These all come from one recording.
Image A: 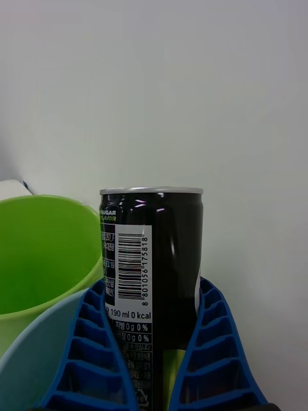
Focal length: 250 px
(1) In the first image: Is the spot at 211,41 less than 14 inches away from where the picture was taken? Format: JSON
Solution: {"estimate": true}
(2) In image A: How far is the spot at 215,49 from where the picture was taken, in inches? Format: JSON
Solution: {"estimate_in": 9.0}
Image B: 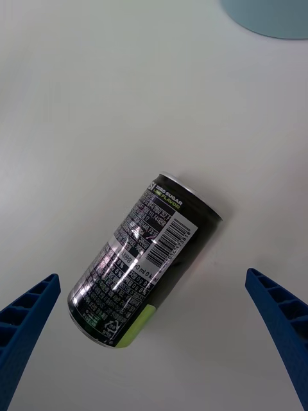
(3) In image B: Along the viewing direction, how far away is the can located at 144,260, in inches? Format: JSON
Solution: {"estimate_in": 5.6}
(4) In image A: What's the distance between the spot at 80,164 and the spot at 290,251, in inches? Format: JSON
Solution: {"estimate_in": 14.7}
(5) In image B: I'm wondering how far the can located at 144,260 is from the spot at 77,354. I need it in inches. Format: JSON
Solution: {"estimate_in": 4.5}
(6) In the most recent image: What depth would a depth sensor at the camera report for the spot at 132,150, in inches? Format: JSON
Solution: {"estimate_in": 8.5}
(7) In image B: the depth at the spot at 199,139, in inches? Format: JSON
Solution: {"estimate_in": 7.9}
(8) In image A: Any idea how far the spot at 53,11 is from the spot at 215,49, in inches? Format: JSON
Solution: {"estimate_in": 11.8}
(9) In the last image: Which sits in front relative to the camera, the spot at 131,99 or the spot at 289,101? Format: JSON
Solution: {"estimate": "spot at 289,101"}
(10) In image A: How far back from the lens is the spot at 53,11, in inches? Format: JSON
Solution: {"estimate_in": 14.9}
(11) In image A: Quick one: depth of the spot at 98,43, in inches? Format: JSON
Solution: {"estimate_in": 13.1}
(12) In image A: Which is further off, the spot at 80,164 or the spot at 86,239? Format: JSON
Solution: {"estimate": "spot at 80,164"}
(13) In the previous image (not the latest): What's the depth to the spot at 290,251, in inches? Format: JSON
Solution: {"estimate_in": 9.4}
